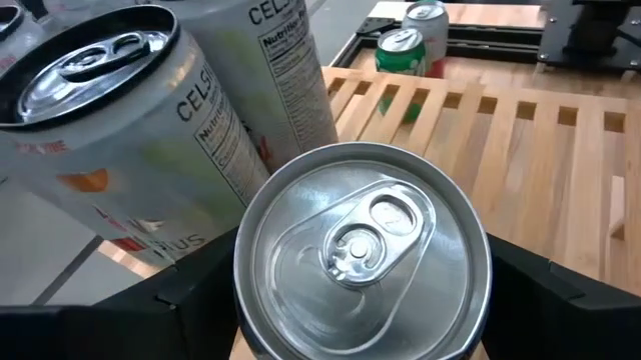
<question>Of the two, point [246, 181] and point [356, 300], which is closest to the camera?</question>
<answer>point [356, 300]</answer>
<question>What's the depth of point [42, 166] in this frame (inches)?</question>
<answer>3.2 in</answer>
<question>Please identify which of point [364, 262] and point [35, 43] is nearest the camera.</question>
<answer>point [364, 262]</answer>
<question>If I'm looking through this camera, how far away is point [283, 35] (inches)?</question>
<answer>4.7 in</answer>
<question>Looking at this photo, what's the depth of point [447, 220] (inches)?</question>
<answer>2.9 in</answer>
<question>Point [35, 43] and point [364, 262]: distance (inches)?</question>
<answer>5.8 in</answer>
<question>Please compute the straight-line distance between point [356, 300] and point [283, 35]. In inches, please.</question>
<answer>3.9 in</answer>
